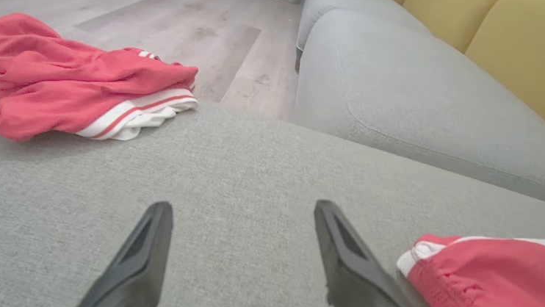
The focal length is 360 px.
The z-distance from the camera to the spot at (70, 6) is 1.695 m.
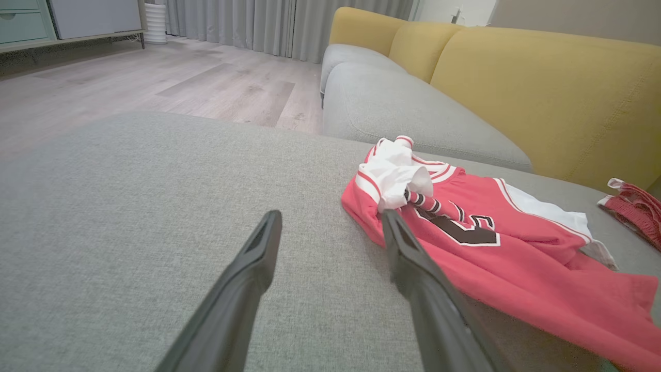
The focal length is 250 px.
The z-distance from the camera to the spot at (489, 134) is 0.736 m.
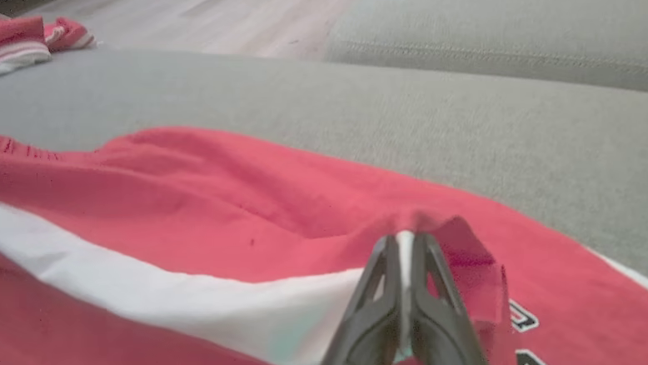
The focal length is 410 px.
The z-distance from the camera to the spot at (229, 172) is 0.216 m.
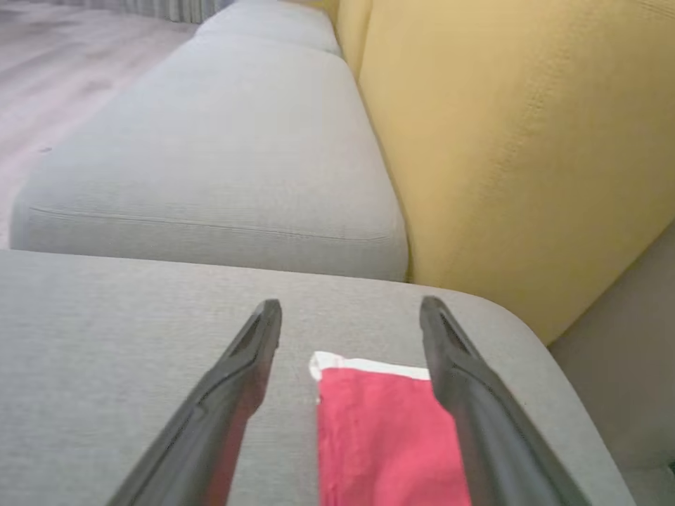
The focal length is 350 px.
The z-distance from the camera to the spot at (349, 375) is 0.206 m.
